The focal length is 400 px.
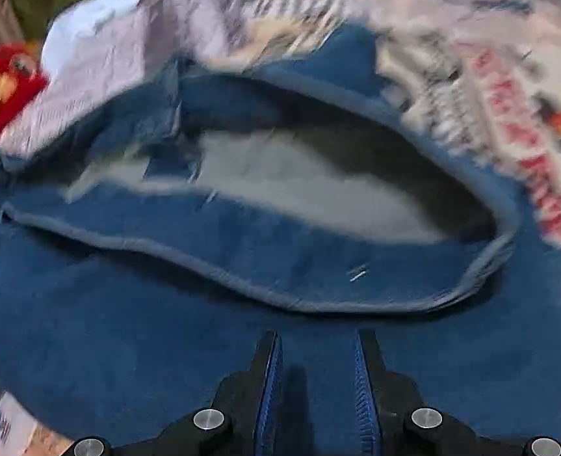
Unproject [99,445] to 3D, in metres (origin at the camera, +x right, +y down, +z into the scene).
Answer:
(-0.038, 0.043, 0.067)

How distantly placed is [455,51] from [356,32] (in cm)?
12.0

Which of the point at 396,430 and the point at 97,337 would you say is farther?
the point at 97,337

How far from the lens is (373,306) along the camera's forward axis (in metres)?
0.15

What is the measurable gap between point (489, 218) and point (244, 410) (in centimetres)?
13.5

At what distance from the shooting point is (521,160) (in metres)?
0.24

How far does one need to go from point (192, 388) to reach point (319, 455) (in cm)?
5.6

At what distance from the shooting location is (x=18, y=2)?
121.5 cm

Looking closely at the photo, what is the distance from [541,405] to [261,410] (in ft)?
0.38

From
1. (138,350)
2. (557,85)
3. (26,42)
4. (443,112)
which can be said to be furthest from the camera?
(26,42)

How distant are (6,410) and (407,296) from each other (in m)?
0.25

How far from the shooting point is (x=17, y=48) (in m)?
0.57

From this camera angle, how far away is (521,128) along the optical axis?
0.832 feet

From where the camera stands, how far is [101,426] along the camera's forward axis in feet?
0.48

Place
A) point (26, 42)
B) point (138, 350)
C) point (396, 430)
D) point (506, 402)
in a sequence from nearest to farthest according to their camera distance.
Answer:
1. point (396, 430)
2. point (506, 402)
3. point (138, 350)
4. point (26, 42)

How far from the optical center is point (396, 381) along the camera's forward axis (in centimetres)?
8.9

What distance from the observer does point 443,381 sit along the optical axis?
133 millimetres

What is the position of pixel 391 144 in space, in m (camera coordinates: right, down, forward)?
(0.056, -0.043, 0.195)

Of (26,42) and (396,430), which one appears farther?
(26,42)

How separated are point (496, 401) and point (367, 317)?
0.205 ft

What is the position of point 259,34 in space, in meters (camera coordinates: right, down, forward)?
(-0.028, -0.223, 0.424)

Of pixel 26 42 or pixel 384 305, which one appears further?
pixel 26 42

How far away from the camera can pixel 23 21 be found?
4.299 feet
